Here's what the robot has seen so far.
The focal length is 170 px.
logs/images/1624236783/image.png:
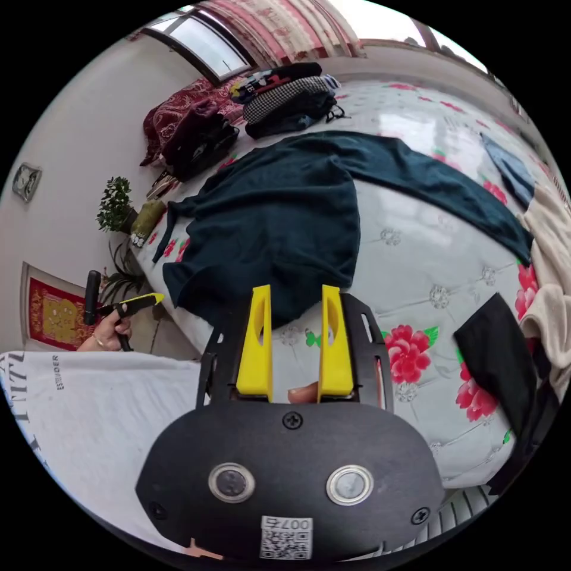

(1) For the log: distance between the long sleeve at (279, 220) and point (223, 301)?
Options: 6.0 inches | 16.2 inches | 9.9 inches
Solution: 9.9 inches
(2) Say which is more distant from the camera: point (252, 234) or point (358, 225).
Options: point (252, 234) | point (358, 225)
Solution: point (252, 234)
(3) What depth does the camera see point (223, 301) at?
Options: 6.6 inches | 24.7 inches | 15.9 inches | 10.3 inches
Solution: 15.9 inches
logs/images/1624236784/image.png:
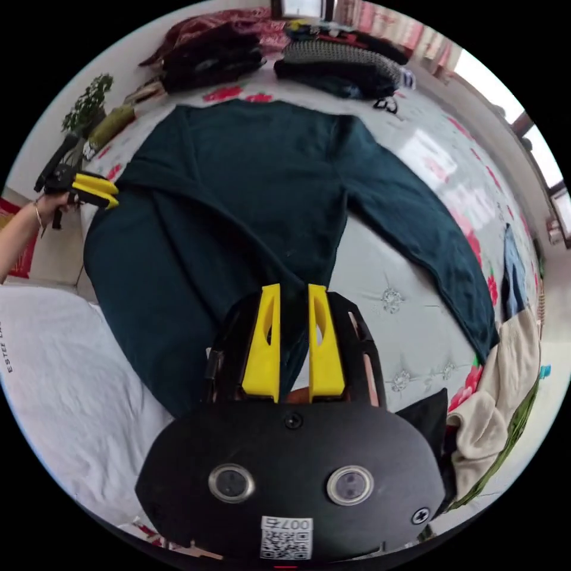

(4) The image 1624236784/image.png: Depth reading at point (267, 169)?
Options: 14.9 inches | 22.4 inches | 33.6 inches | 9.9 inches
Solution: 9.9 inches
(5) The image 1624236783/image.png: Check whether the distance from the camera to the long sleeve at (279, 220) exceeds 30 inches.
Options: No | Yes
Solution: No
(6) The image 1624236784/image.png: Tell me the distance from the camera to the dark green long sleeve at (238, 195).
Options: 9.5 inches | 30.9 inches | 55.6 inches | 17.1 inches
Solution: 9.5 inches
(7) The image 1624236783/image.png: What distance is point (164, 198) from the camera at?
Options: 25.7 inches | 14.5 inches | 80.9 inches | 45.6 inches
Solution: 45.6 inches
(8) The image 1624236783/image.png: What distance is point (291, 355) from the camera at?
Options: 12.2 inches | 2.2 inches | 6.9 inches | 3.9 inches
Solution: 12.2 inches
